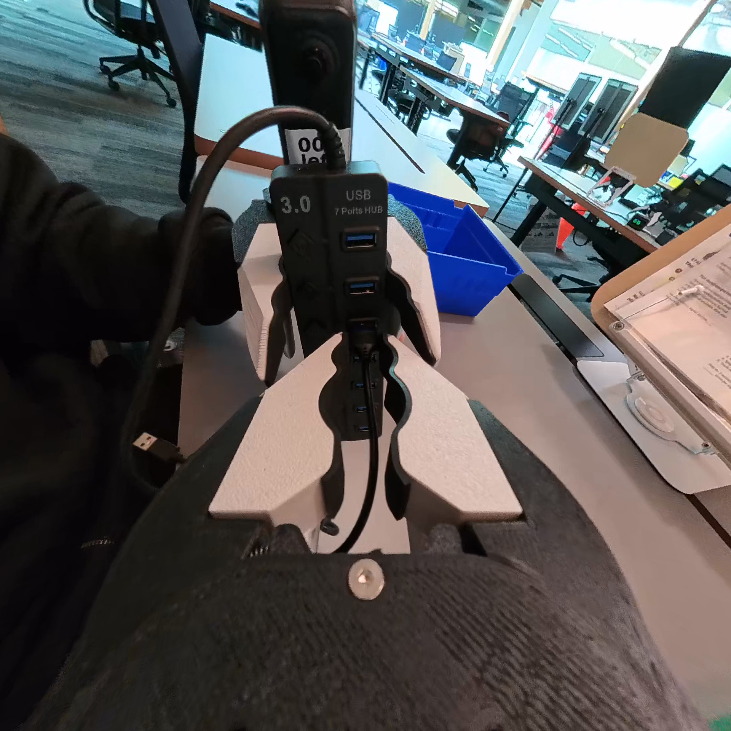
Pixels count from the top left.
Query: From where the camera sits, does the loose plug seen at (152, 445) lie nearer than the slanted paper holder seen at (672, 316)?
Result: yes
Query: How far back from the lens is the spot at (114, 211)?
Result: Maybe 26.3 centimeters.
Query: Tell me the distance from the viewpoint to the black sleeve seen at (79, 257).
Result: Its depth is about 25.0 centimeters.
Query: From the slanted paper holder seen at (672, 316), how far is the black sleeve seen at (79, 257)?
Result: ~64.2 centimeters
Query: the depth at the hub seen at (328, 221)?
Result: The hub seen at (328, 221) sits about 12.6 centimeters away.
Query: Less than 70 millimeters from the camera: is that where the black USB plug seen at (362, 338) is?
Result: no
